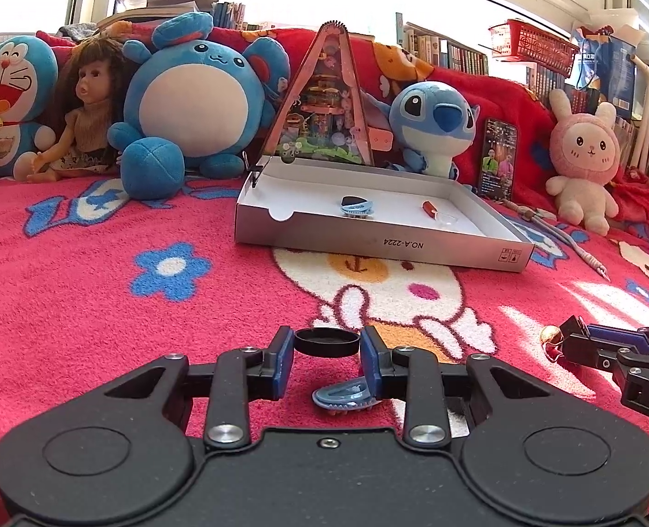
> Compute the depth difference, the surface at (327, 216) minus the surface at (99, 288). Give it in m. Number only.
0.077
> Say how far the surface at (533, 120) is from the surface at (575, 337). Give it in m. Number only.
0.576
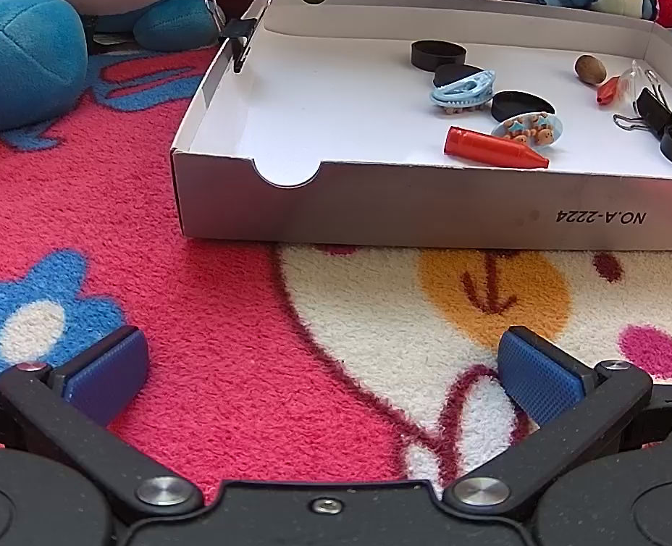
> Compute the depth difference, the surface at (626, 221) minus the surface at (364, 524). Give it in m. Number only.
0.113
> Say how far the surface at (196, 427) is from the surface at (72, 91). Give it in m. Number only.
0.197
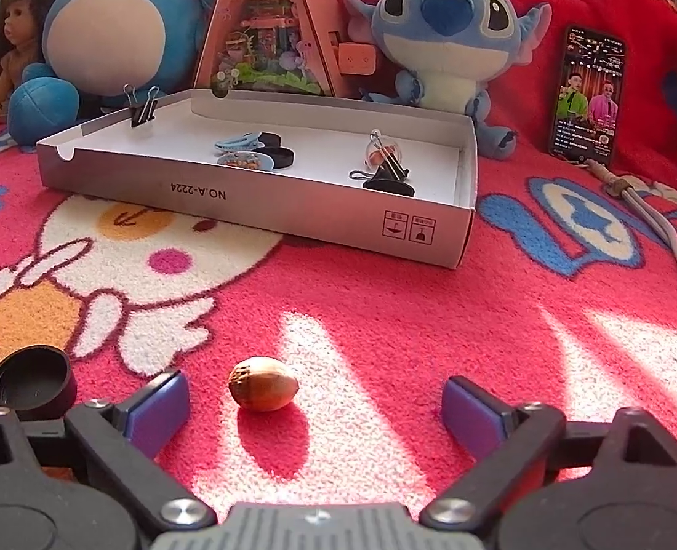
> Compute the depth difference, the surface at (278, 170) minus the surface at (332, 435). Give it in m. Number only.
0.184
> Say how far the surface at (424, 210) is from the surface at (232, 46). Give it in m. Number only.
0.345
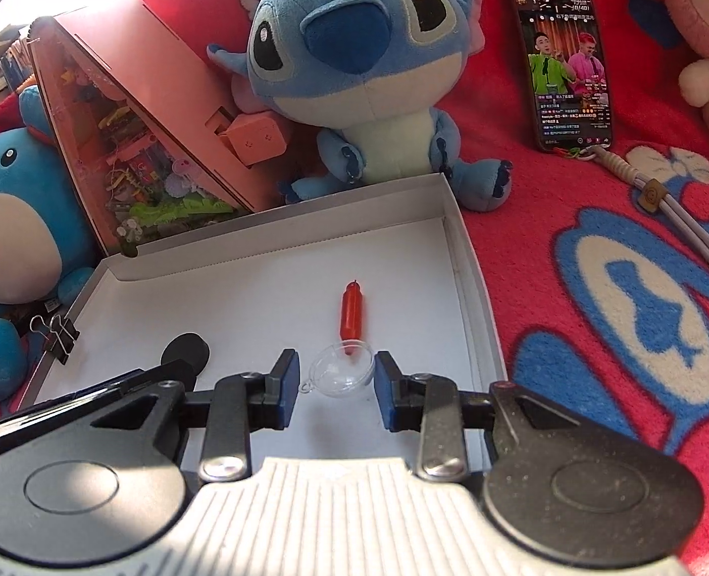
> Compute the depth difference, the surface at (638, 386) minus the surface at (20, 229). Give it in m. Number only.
-0.096
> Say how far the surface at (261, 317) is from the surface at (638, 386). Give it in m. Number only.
0.210
